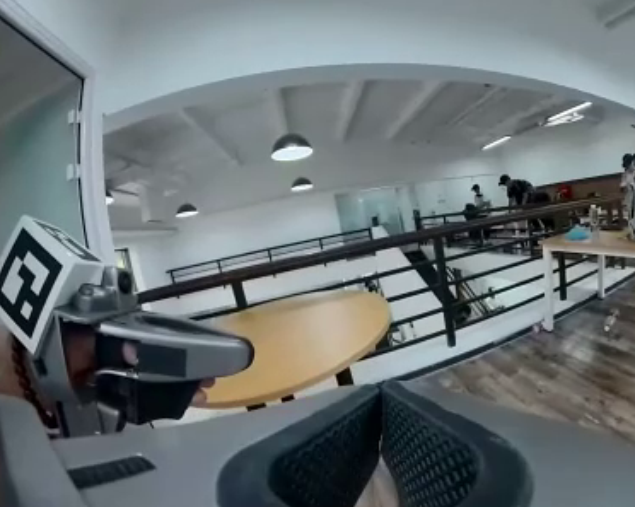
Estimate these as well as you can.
Q1. Roughly how much farther back than the spot at pixel (519, 407) is the spot at pixel (560, 89)?
A1. 1.9 feet

Q2. What distance separates the spot at pixel (565, 84) from the camera?
A2. 4.8 feet

Q3. Tell me which of the spot at pixel (454, 192) and the spot at pixel (610, 282) is more distant from the lens.
A3. The spot at pixel (454, 192)

